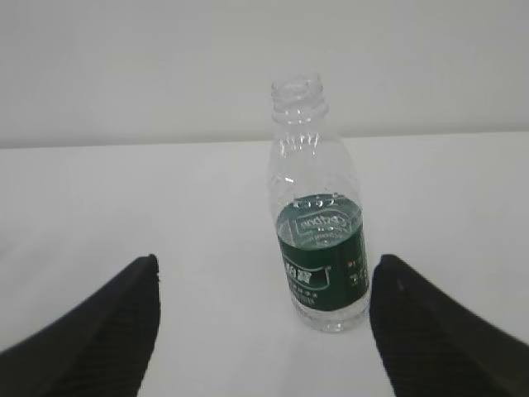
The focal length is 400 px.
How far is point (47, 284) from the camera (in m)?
0.39
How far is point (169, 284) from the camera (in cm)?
36.0
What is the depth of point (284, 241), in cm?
26.5
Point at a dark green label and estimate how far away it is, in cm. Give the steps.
Location: (320, 233)
Endpoints: (283, 257), (363, 248)
Apparent size = √((363 - 283)² + (257 - 248)²) = 81 px
True size ≈ 5.3 cm
Distance = focal length · true size / apparent size = 400 · 5.3 / 81 = 26.2 cm
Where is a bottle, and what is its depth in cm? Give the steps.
Location: (312, 182)
Endpoints: (271, 209), (359, 198)
Apparent size = √((359 - 271)² + (209 - 198)²) = 89 px
True size ≈ 5.8 cm
Distance = focal length · true size / apparent size = 400 · 5.8 / 89 = 26.1 cm
